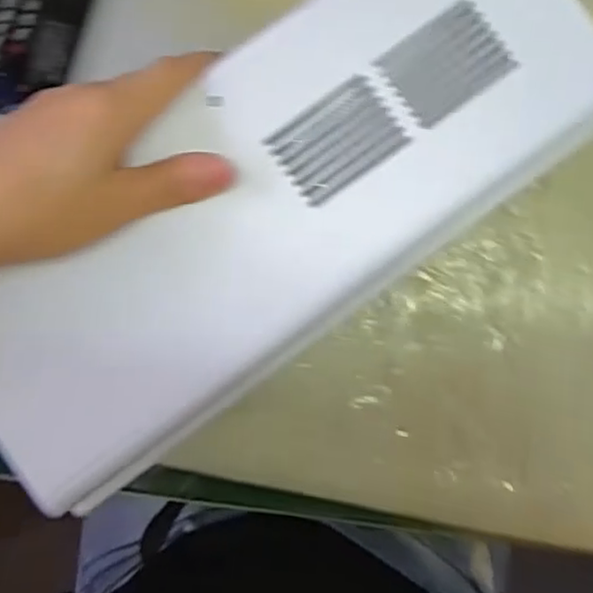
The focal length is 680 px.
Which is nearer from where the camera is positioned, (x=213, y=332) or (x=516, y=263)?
(x=213, y=332)

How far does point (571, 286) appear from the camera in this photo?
1.766 feet

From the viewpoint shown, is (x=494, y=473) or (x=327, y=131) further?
(x=494, y=473)

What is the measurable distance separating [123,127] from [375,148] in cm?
12.0

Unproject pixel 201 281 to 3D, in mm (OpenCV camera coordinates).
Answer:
(-46, -8, 323)

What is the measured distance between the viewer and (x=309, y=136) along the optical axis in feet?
1.053

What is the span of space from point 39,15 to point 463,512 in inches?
19.11

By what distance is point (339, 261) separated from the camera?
0.329 metres

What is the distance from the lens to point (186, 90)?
1.008 ft

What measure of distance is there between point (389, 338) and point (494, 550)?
0.879 feet

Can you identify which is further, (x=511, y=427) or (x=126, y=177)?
(x=511, y=427)

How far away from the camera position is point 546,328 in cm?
53.4

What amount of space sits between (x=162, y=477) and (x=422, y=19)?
1.180ft

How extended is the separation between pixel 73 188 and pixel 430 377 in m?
0.332

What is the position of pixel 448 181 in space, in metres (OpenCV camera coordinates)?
(0.073, -0.056, 0.329)

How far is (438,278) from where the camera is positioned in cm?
52.5

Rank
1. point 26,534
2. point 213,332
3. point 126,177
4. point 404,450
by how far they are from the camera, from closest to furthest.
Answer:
1. point 126,177
2. point 213,332
3. point 404,450
4. point 26,534

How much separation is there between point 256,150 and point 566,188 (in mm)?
321

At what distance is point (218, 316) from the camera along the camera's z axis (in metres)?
0.326

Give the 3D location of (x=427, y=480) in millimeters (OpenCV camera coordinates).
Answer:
(94, 131, 526)

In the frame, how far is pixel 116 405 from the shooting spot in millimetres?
323

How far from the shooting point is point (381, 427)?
1.715 ft

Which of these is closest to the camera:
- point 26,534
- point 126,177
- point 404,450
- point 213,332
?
point 126,177
